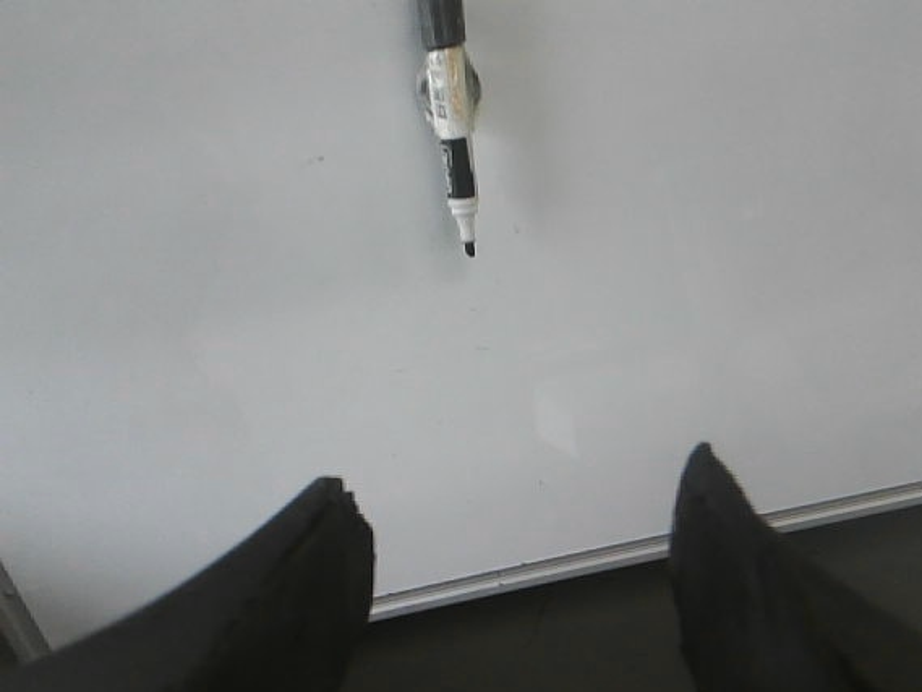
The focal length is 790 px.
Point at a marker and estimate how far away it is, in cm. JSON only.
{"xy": [451, 101], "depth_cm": 35.6}
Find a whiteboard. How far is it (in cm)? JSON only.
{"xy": [757, 226], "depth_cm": 42.6}
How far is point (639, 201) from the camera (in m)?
0.412
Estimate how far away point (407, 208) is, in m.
0.398
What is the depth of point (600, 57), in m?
0.380
